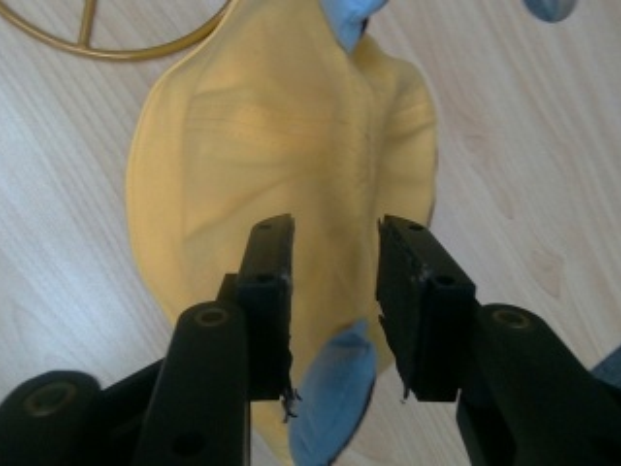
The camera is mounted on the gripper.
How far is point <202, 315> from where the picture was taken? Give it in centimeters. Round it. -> 7 centimetres
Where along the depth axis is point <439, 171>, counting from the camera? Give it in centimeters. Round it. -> 28 centimetres
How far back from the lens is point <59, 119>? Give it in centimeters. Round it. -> 22 centimetres
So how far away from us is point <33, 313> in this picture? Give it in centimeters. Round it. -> 22 centimetres
